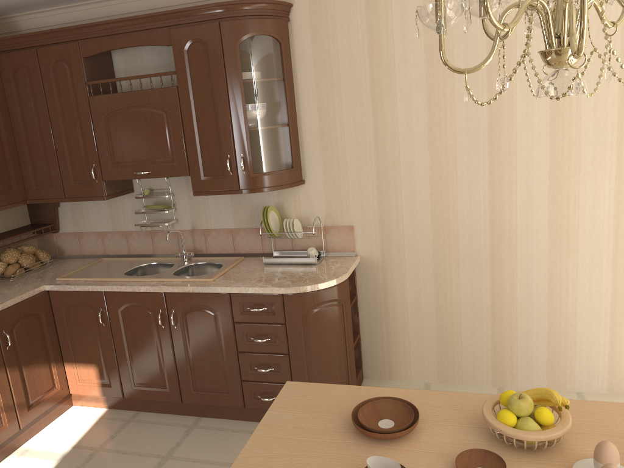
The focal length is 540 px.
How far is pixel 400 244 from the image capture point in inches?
126

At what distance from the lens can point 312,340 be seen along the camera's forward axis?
114 inches

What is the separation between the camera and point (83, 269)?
3537mm

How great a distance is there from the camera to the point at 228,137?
3026mm

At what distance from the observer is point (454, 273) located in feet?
10.4

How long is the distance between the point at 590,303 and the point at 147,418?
104 inches

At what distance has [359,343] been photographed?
3.41m

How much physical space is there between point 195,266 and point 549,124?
223cm

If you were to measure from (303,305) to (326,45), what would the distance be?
57.6 inches

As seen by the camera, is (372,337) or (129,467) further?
(372,337)

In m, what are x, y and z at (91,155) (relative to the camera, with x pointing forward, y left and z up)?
(3.31, 1.35, 0.48)

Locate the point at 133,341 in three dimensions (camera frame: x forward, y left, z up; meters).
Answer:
(3.20, 1.06, -0.64)

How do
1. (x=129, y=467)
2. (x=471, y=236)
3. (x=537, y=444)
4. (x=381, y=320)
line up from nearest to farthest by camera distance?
(x=537, y=444)
(x=129, y=467)
(x=471, y=236)
(x=381, y=320)

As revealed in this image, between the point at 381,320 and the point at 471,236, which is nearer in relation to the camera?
the point at 471,236

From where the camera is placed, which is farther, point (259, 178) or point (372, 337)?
point (372, 337)

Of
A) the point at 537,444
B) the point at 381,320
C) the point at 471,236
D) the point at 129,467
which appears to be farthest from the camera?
the point at 381,320

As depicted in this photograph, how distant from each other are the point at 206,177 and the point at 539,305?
6.70 feet

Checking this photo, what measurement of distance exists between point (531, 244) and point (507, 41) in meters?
1.09

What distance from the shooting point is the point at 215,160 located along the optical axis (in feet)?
10.2

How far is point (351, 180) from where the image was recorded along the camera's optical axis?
320cm

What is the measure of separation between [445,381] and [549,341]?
0.66 metres

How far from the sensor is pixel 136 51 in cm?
339

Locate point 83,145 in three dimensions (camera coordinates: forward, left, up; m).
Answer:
(3.32, 1.40, 0.54)
